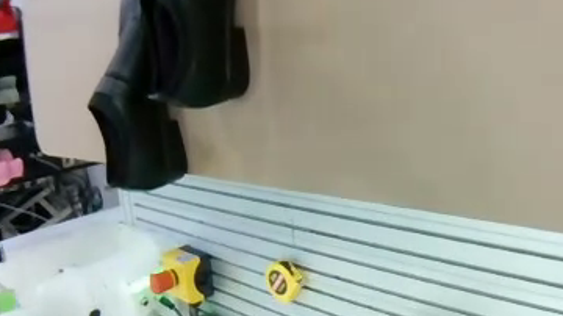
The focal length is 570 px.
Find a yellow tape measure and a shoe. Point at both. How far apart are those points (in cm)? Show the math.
Yellow tape measure: at (283, 277), depth ≈ 81.8 cm
Shoe: at (197, 46), depth ≈ 51.0 cm
Offset in the image plane ≈ 25.8 cm
Depth offset = 81.8 - 51.0 = 30.8 cm
Straight-line distance = √(offset in the image plane² + depth offset²) = √(25.8² + 30.8²) = 40.2 cm
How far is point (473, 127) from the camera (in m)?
0.44
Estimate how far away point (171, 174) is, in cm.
67.7
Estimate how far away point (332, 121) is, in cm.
52.8
